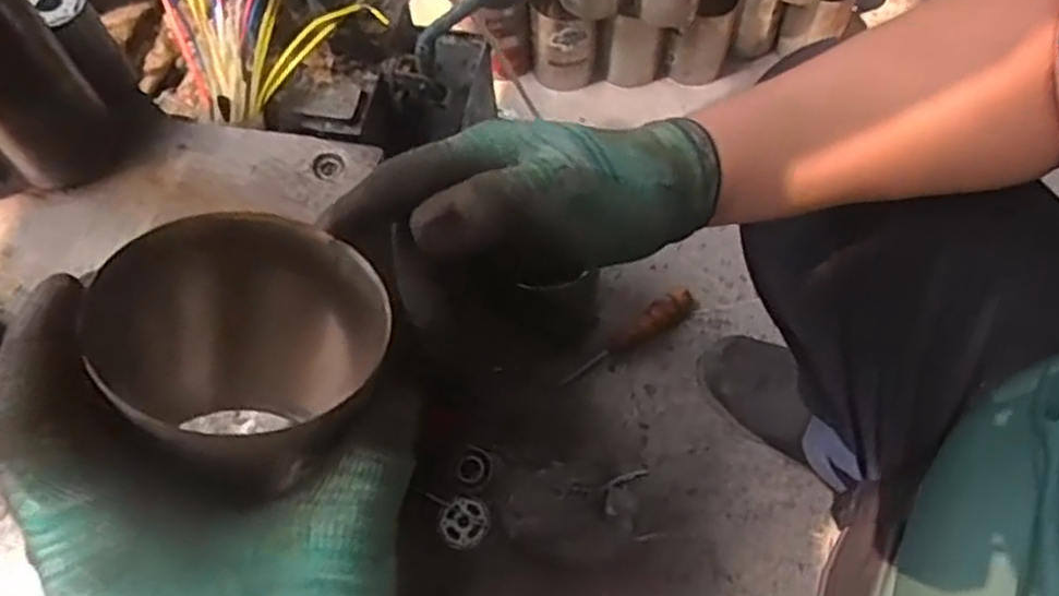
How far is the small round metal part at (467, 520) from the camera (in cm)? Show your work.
Opposite edges: (464, 496), (464, 551)
Real size across the view ≈ 5.6 cm
Size in the image = 551 - 496 = 55 px
Focal length ≈ 810 px
Depth = focal length · real size / size in the image = 810 · 5.6 / 55 = 82.5 cm
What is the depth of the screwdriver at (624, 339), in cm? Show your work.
Opposite edges: (561, 383), (696, 301)
Real size across the view ≈ 18.1 cm
Size in the image = √((696 - 561)² + (383 - 301)²) = 158 px
Depth = focal length · real size / size in the image = 810 · 18.1 / 158 = 92.8 cm
